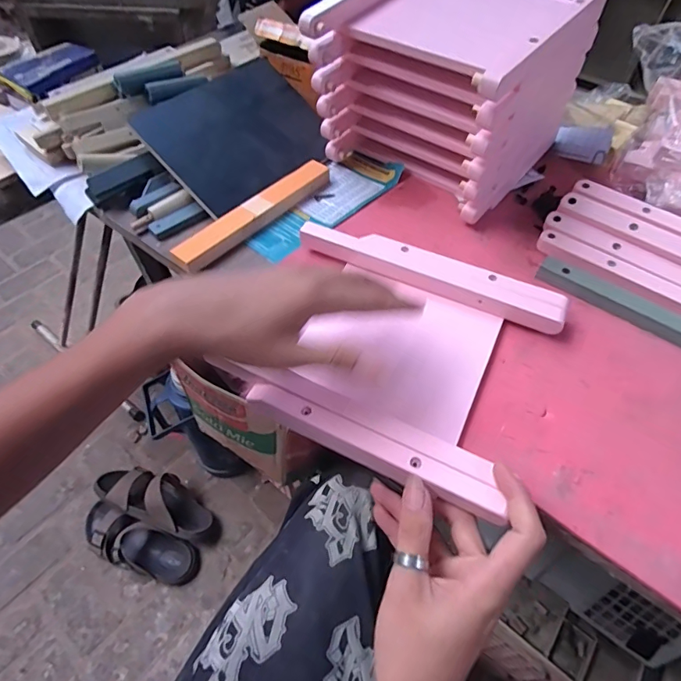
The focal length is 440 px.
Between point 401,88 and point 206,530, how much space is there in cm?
88.7

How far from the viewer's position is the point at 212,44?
2.032ft

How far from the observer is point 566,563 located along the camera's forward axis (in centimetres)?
56.0

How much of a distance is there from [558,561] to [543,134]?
519 millimetres

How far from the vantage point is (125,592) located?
89.1 cm

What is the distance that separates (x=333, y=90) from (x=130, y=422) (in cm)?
93.5

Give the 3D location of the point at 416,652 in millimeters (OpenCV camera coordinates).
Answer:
(43, 175, 249)

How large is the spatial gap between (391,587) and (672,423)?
0.252m

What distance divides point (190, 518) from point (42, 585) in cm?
30.6

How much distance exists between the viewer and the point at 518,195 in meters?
0.506

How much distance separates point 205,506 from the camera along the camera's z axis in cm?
99.6

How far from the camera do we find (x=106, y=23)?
75.8 cm

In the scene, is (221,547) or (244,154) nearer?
(244,154)

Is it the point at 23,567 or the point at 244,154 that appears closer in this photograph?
the point at 244,154

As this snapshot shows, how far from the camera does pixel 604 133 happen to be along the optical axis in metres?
0.501

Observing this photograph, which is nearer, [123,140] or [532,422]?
[532,422]

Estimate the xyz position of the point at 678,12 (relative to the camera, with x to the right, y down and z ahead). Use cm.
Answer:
(46.4, -45.0, 61.1)

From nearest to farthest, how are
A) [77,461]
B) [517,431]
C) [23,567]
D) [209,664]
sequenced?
[517,431] < [209,664] < [23,567] < [77,461]

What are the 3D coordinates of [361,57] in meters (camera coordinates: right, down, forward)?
(0.023, -0.298, 0.468)

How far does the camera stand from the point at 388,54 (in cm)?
47.2

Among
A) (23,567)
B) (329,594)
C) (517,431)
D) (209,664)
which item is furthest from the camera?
(23,567)

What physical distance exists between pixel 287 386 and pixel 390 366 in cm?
8.7

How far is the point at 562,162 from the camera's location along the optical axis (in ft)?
1.735
